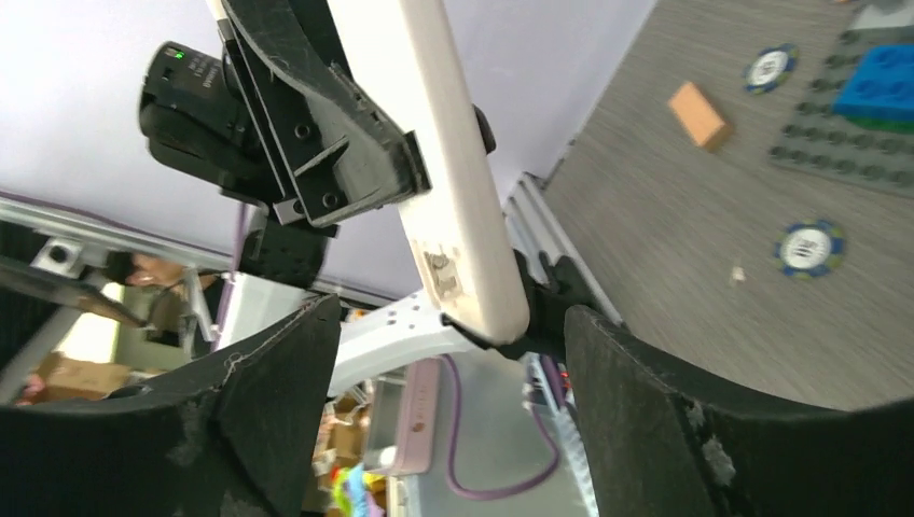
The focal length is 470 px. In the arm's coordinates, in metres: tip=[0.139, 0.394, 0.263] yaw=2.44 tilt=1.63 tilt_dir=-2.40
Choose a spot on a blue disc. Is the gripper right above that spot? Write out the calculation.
Blue disc: pixel (811, 245)
Going straight down, the gripper lands at: (910, 465)
Offset right in the image ≈ 0.032 m (measured in the arm's xy plane; from this camera angle, the point appears left of the landing spot)
Offset up in the image ≈ 0.125 m
Image right, in the arm's axes = (cos(yaw), sin(yaw)) = (cos(2.44), sin(2.44)) = (-0.764, 0.645)
Image up, in the arm's axes = (-sin(yaw), cos(yaw)) = (-0.645, -0.764)
Move = offset right * image right + offset up * image up = 0.032 * (-0.764, 0.645) + 0.125 * (-0.645, -0.764) = (-0.105, -0.075) m
Goal = tip + move = (0.139, 0.394) + (-0.105, -0.075) = (0.034, 0.319) m
Distance to move = sqrt((-0.105)^2 + (-0.075)^2) = 0.129 m
Lined up (within 0.02 m)? 0.129 >= 0.02, so no
